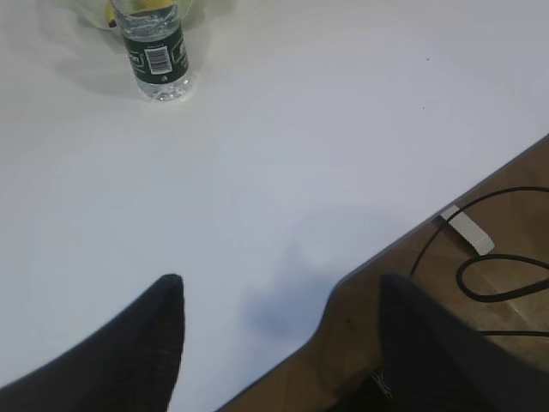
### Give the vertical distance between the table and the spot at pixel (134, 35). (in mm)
86

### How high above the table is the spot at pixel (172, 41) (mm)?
73

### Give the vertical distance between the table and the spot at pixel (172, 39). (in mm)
75

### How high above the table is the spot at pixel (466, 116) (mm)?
0

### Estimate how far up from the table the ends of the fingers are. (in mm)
226

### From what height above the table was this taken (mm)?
344

